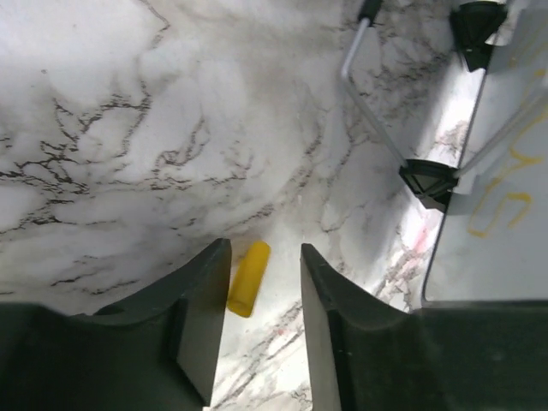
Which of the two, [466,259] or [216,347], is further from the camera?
[466,259]

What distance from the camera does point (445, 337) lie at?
0.109 feet

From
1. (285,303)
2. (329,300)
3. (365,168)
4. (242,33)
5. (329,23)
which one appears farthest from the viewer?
(365,168)

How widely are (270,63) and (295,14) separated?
0.096ft

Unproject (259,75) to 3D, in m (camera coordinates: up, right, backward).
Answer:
(0.061, -0.008, -0.153)

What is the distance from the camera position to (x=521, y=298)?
11.9 cm

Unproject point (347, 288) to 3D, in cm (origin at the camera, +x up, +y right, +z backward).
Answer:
(-2.2, 2.0, -9.5)

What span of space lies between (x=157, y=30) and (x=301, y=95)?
8.1 cm

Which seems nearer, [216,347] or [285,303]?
[216,347]

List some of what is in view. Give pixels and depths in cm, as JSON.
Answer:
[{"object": "small yellow cap", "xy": [249, 278], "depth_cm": 15.1}]

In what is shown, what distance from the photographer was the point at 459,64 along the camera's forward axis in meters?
0.326

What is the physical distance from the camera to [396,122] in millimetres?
258

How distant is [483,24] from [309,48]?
20.7 centimetres

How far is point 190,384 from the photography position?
3.41 inches

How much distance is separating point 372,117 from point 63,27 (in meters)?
0.175

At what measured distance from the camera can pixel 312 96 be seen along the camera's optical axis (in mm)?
182

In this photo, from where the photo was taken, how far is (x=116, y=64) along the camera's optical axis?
0.358ft

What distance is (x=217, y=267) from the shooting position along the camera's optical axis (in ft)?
0.382
